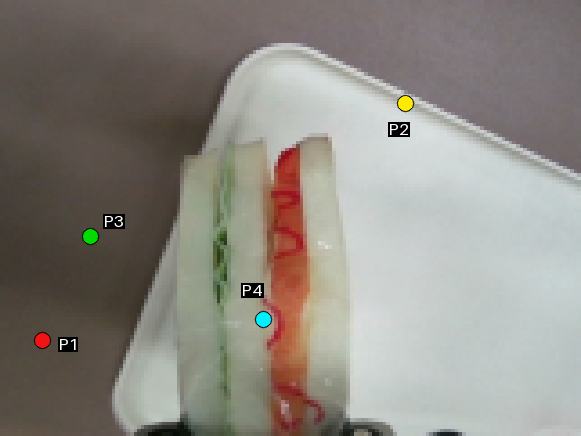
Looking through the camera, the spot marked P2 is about 26.1 centimeters away.
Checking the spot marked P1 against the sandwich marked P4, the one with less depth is the sandwich marked P4.
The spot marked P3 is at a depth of 29.4 centimeters.
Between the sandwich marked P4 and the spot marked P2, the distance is 17.5 centimeters.
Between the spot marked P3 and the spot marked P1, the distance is 7.6 centimeters.
